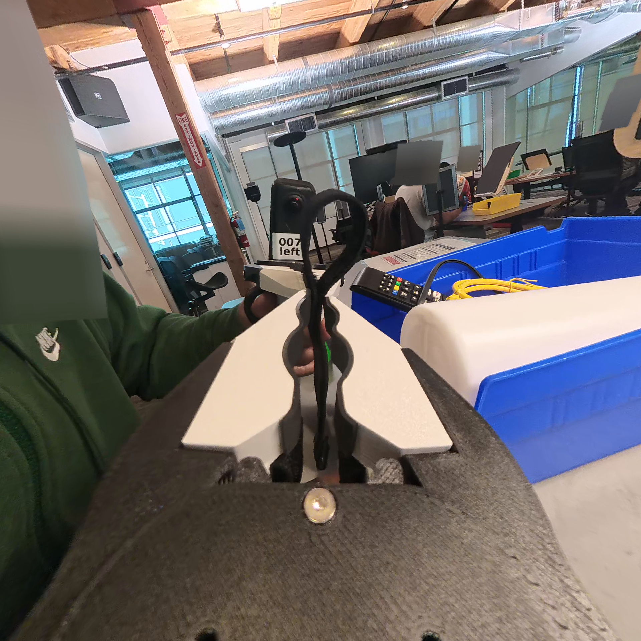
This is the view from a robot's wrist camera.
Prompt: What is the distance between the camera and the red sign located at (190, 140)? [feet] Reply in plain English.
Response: Measured from the camera, the red sign located at (190, 140) is 8 feet away.

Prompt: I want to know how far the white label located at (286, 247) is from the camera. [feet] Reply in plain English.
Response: In this image, the depth of the white label located at (286, 247) is roughly 1 foot.

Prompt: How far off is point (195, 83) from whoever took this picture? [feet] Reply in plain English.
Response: The distance from the camera to point (195, 83) is 12 feet.

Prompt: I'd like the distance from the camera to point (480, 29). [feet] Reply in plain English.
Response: In this image, the depth of point (480, 29) is roughly 13 feet.

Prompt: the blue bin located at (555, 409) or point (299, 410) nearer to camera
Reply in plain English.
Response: Depth-wise, of the blue bin located at (555, 409) and point (299, 410), the nearer is point (299, 410).

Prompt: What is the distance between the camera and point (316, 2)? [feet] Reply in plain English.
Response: The camera's distance to point (316, 2) comes out to 11 feet.

